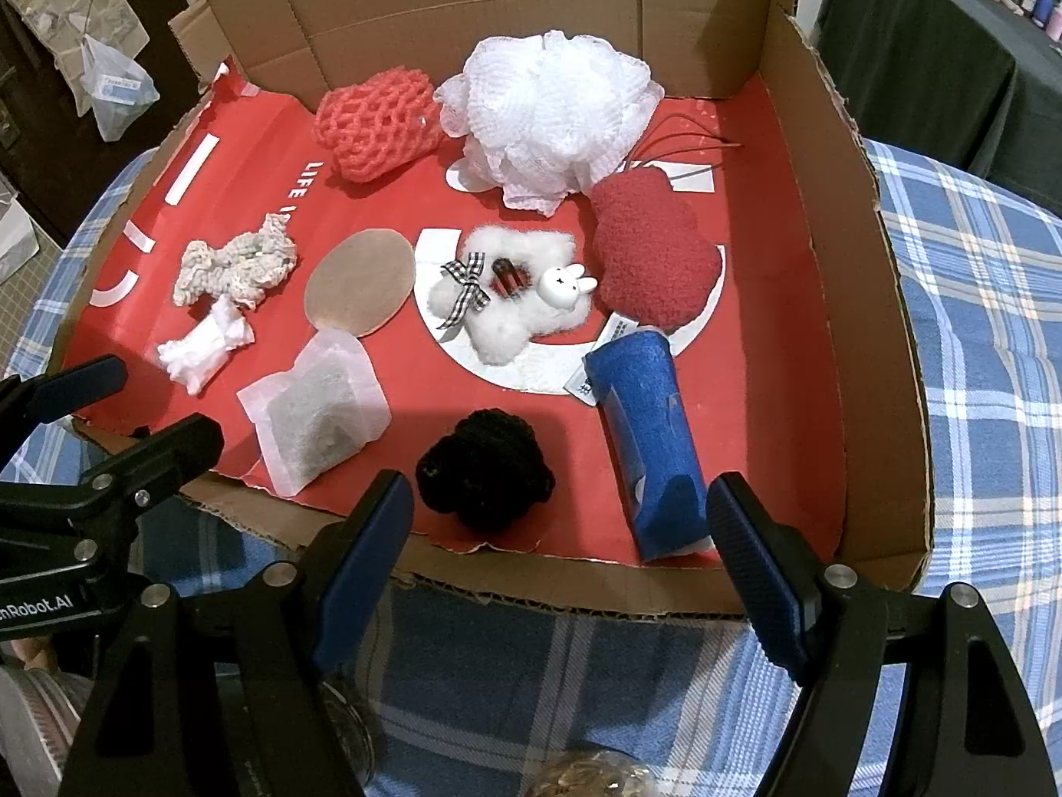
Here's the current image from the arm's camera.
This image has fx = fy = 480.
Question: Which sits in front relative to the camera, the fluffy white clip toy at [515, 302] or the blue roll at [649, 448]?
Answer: blue roll

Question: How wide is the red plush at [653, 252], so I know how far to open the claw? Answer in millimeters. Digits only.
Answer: 45

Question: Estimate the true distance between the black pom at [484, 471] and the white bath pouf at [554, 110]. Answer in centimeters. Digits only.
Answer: 13.8

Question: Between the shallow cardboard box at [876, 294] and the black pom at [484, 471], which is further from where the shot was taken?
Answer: black pom

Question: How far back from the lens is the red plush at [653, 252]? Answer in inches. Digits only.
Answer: 6.4

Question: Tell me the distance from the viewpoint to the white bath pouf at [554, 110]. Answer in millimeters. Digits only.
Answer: 172

